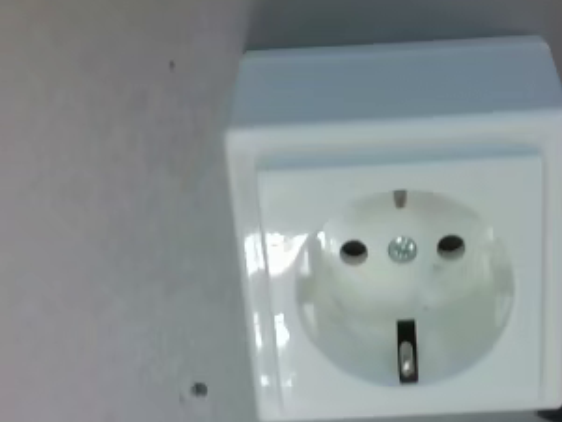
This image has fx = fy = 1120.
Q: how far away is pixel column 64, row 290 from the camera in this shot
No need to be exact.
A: 27 cm
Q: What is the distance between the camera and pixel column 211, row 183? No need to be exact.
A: 25 cm
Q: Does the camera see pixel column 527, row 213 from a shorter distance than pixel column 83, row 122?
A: yep
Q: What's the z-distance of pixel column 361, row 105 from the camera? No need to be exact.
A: 21 cm
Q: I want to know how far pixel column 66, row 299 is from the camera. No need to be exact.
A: 27 cm
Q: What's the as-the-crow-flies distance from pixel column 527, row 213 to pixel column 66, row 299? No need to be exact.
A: 12 cm
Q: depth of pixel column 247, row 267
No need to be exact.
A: 21 cm
